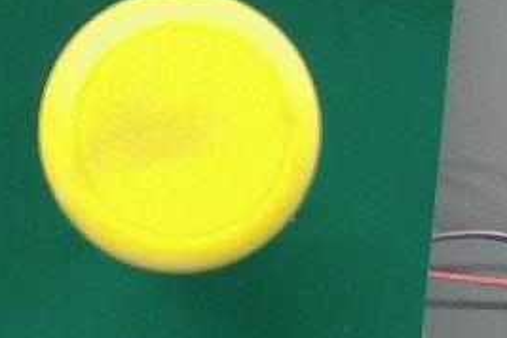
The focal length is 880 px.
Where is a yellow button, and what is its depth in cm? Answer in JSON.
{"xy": [181, 130], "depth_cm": 14.9}
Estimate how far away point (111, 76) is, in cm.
14.9
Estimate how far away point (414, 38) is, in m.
0.188
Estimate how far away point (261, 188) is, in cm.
15.1
